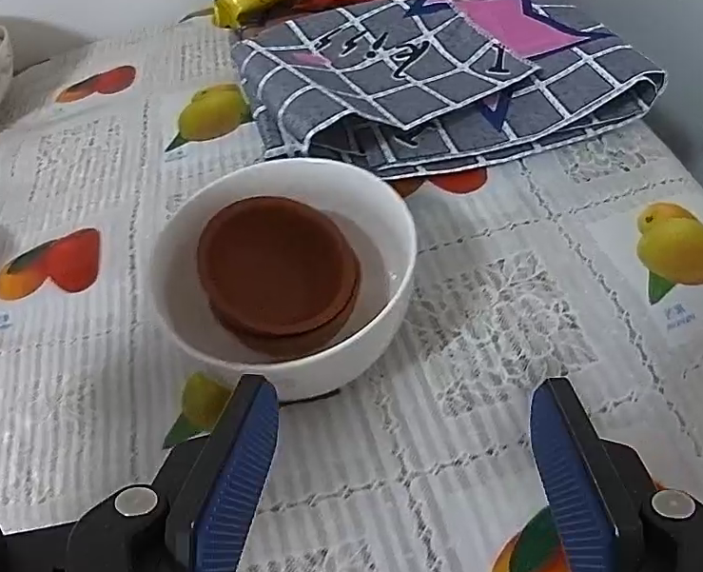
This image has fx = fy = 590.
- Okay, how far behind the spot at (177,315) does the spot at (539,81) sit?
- 11.3 centimeters
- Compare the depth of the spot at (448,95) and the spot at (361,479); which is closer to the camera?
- the spot at (361,479)
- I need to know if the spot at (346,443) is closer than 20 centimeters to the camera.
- no
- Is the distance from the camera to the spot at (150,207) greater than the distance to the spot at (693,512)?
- yes
